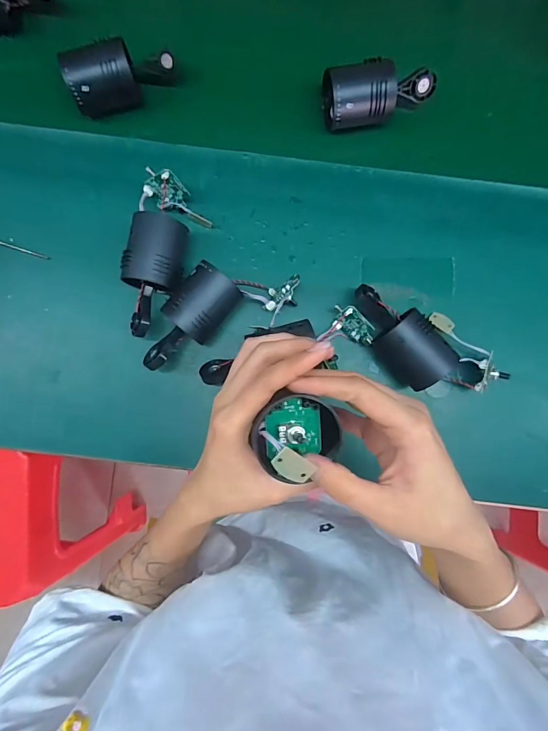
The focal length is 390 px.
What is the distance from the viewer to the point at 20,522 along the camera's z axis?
66.7 cm

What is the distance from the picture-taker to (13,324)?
0.409 meters

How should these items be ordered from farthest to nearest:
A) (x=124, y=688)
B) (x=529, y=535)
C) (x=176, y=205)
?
(x=529, y=535) → (x=176, y=205) → (x=124, y=688)

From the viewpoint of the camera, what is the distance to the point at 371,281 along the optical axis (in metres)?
0.418

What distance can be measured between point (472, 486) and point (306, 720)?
0.299m

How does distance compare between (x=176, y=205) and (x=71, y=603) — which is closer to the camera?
(x=71, y=603)

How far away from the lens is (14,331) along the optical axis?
0.408m

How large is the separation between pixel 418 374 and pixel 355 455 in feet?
0.444

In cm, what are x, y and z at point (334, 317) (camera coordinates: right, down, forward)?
(6.5, -5.1, 41.3)

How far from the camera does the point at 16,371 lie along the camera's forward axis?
0.406 m

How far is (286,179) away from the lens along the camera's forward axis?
42.5 centimetres

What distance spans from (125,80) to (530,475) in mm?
589

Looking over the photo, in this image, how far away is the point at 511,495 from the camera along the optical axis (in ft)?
1.337

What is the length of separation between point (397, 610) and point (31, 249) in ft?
1.560

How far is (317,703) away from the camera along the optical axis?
0.199 m

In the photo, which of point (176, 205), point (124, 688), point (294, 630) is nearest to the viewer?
point (124, 688)

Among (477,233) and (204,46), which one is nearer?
(477,233)

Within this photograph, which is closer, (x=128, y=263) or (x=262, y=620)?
(x=262, y=620)

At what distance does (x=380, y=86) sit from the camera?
38.5 centimetres

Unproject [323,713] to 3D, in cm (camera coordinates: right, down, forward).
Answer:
(2.5, 17.5, 19.4)

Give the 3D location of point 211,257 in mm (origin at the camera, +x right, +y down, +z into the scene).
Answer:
(-66, -114, 409)

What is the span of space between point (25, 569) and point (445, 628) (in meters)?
0.708
